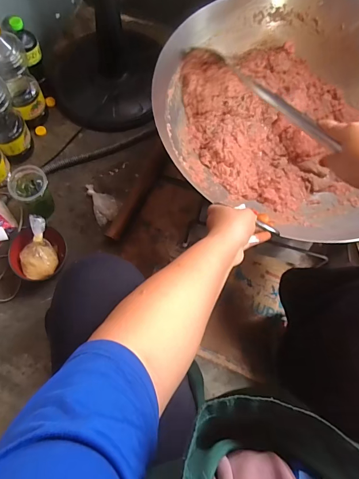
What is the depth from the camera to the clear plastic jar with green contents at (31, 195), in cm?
85.8
